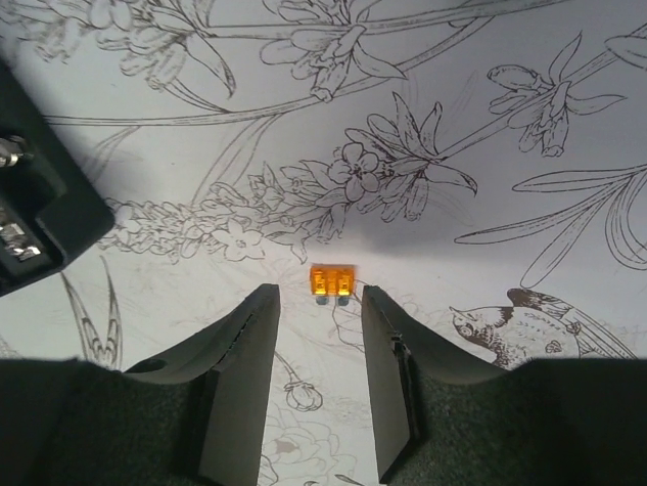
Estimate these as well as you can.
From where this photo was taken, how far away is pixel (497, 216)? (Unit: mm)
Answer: 157 mm
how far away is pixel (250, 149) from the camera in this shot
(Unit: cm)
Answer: 15.1 cm
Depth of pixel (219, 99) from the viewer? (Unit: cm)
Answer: 14.4 cm
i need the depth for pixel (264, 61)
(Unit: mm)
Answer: 137 mm
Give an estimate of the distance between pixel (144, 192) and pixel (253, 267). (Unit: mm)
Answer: 54 mm
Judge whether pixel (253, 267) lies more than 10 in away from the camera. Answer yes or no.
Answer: no
